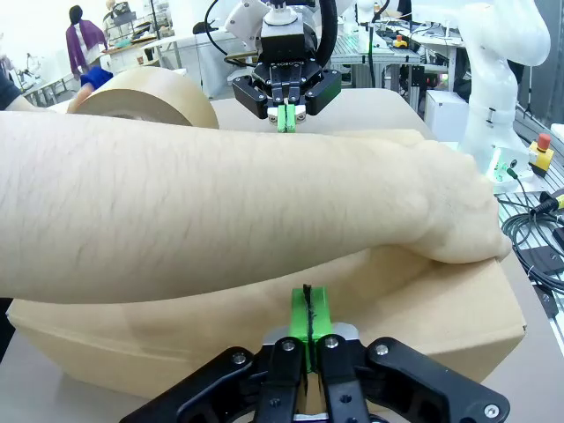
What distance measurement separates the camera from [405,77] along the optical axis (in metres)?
2.025

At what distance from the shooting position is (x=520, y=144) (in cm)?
58.9

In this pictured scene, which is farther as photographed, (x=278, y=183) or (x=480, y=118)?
(x=480, y=118)

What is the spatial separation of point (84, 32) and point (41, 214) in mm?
4574

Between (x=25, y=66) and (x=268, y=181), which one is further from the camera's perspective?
(x=25, y=66)

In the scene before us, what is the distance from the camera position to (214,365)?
93 millimetres

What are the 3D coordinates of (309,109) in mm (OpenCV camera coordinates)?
(31, -111, 324)

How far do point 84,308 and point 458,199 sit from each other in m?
0.245

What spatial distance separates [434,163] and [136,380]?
241 mm

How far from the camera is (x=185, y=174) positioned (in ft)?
0.354

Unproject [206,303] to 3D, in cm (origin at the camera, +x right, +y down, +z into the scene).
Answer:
(-4.3, 5.2, 18.0)

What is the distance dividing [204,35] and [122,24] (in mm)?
1815

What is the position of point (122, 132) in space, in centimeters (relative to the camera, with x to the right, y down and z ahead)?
(-5.9, -3.1, 10.6)

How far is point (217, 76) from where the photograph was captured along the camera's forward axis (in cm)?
351.3

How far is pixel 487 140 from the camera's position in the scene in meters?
0.580

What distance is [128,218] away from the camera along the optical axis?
98 millimetres

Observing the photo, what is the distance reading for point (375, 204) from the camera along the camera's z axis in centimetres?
13.6

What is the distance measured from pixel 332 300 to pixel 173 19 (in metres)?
4.210

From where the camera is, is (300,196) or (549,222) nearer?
(300,196)

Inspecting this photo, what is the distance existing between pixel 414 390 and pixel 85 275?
115 mm

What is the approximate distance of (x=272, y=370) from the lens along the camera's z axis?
8.9 centimetres

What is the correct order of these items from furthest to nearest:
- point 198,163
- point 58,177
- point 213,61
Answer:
point 213,61 > point 198,163 > point 58,177

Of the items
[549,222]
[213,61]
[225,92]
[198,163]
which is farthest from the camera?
[225,92]
